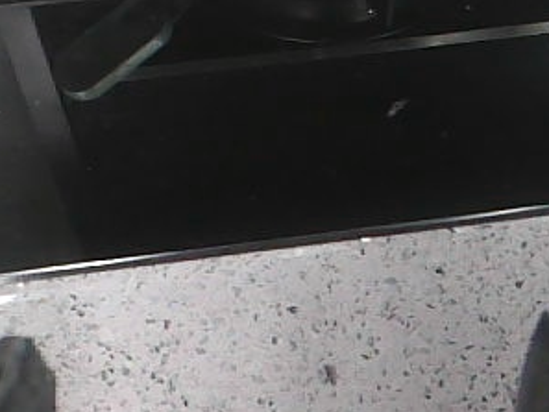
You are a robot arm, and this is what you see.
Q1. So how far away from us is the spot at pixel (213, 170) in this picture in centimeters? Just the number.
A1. 29.8

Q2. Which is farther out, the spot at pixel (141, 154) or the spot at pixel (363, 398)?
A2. spot at pixel (141, 154)

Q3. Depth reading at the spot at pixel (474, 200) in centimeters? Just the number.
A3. 29.0

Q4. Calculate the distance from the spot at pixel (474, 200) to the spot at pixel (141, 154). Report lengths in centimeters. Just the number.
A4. 11.0

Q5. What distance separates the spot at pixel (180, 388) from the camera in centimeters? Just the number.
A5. 26.2

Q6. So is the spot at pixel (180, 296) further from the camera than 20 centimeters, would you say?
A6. yes

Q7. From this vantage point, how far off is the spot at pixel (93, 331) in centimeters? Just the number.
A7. 27.2

